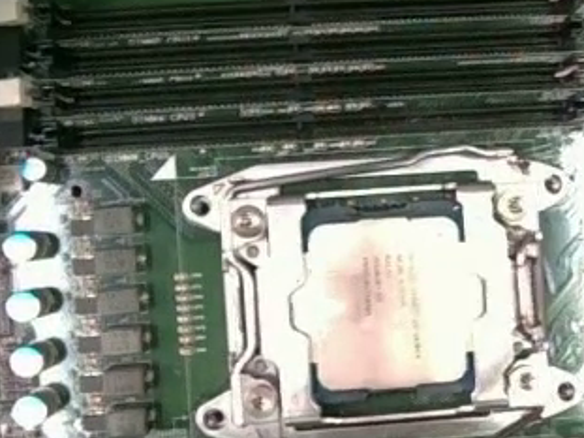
Distance of pixel [346, 83] from the lens (m)?

0.198

At what distance from the camera does pixel [447, 423] appear (m)?

0.195

What is the distance between the camera and pixel [228, 172] (m)?

0.201

camera to pixel [139, 162] distance pls
(Unit: m)

0.202

Need depth of pixel [79, 373] from the camera. (Unit: m)

0.202

Compute the depth of pixel [74, 25] in camera coordinates. (Unit: m)

0.199

